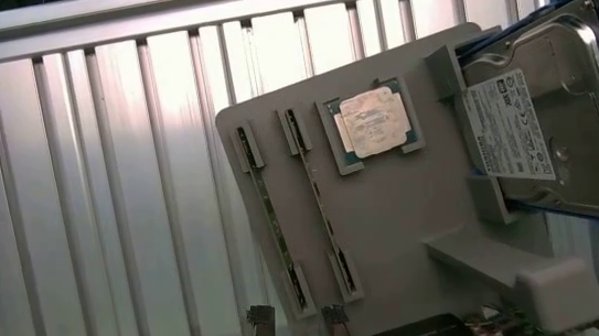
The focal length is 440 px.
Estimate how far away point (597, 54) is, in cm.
17.7
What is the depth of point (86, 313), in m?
0.336
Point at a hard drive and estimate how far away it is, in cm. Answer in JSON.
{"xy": [543, 114], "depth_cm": 21.9}
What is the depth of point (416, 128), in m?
0.310
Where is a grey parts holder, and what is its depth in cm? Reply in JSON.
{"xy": [391, 236], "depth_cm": 32.5}
